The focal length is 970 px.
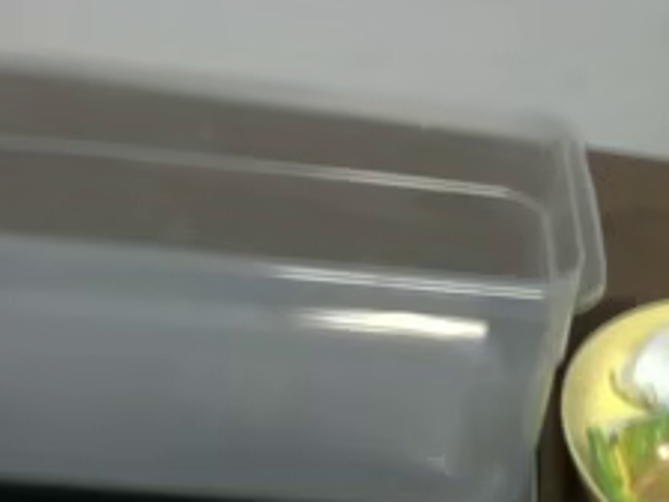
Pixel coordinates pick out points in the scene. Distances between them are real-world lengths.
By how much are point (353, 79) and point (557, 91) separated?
0.125m

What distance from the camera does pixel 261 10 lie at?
23.72 inches

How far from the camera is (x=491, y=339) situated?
1.323 feet

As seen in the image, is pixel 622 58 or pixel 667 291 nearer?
pixel 667 291

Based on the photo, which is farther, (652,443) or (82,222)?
(82,222)

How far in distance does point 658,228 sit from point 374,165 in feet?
0.551

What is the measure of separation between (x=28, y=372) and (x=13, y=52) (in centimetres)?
31.8

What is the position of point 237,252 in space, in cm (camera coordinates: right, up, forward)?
(-4.2, -0.1, 47.2)

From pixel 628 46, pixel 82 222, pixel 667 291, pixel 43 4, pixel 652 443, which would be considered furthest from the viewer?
pixel 43 4

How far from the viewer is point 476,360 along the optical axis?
39.3cm

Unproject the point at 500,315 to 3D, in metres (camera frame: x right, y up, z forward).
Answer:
(0.071, -0.027, 0.407)

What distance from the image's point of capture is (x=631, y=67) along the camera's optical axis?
573mm

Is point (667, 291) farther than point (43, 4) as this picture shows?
No

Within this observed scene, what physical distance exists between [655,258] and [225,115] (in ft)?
0.892

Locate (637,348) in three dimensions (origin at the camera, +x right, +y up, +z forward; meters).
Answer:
(0.121, -0.039, 0.373)

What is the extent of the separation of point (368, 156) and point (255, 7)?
0.112 metres

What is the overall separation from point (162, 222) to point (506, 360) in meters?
0.192

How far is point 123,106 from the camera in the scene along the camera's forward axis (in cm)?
61.9

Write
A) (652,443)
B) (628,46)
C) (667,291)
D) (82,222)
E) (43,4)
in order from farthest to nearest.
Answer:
(43,4) → (628,46) → (82,222) → (667,291) → (652,443)

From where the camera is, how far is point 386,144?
58.7 cm

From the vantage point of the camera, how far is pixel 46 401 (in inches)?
14.64

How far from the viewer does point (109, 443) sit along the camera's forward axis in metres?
0.350

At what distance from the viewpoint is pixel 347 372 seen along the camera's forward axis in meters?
0.387
